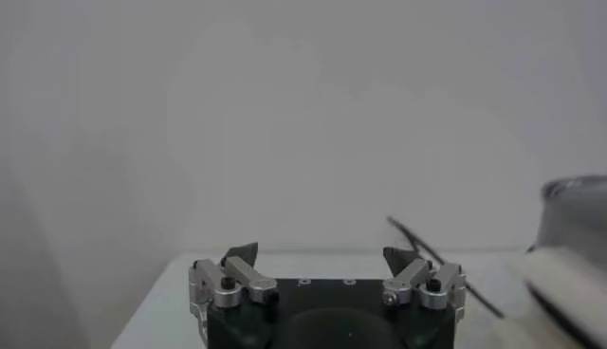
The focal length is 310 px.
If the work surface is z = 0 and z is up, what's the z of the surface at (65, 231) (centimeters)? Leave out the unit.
3.5

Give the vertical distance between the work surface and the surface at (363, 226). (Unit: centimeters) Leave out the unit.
3.7

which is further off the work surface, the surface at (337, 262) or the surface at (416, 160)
surface at (416, 160)

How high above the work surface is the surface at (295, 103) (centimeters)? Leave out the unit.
25.8

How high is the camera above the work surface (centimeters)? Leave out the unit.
29.7

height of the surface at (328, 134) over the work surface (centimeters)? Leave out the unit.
20.9

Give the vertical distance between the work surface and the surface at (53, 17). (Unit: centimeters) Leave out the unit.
37.5

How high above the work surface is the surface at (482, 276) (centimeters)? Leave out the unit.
0.0

